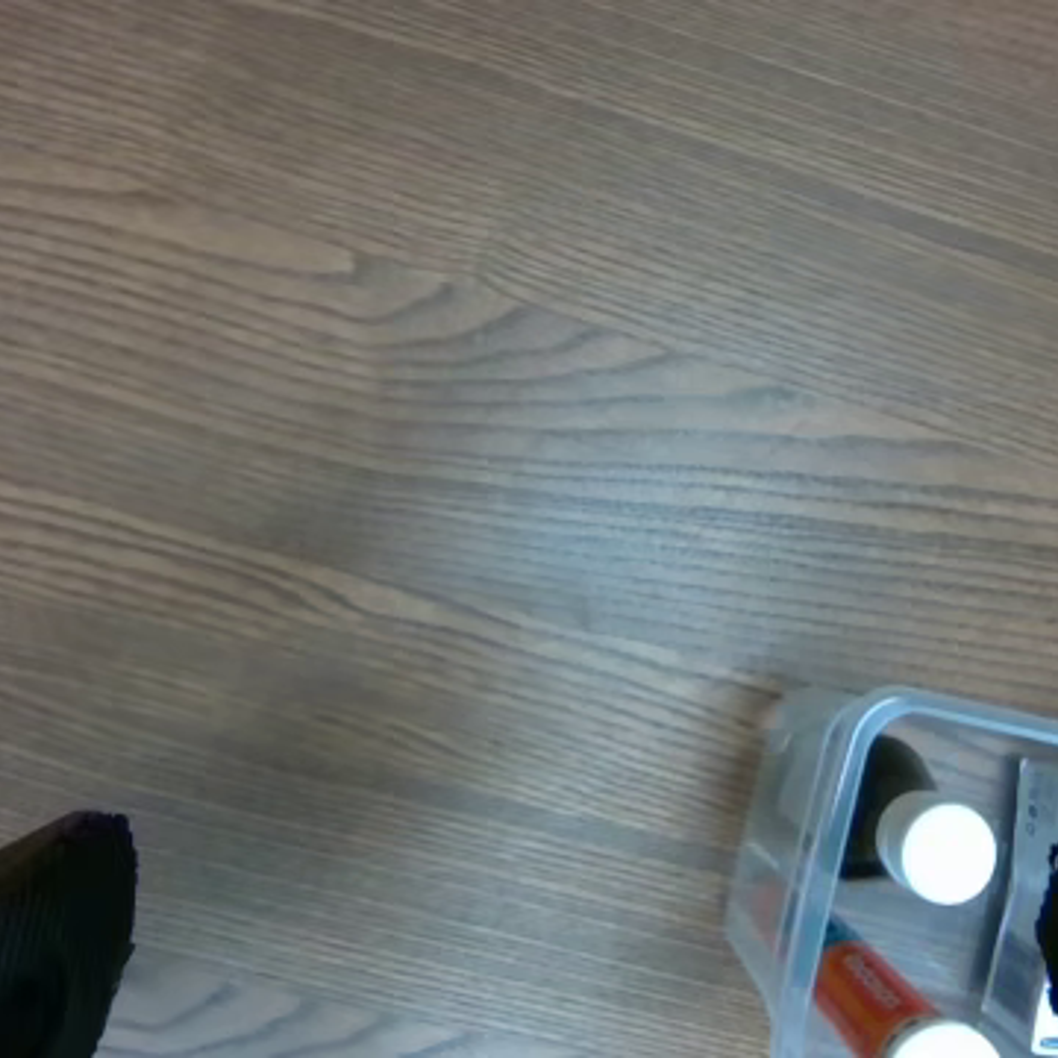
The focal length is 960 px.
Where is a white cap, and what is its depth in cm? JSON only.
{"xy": [938, 847], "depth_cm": 28.0}
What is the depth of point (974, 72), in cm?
41.9
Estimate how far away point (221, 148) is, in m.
0.369
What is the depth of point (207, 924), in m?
0.357
